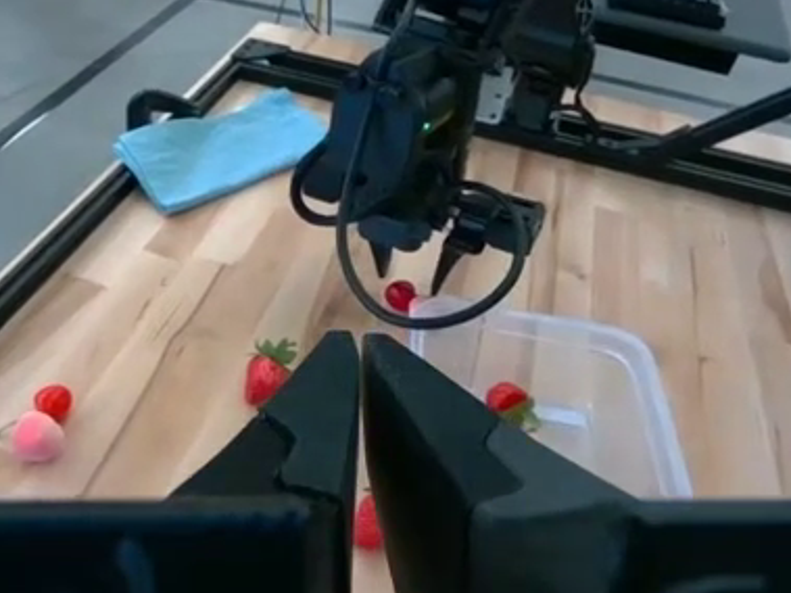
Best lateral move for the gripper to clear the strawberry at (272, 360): right.
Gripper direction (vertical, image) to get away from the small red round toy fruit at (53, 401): up.
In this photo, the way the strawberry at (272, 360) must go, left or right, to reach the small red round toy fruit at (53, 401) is left.
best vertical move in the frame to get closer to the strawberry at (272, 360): down
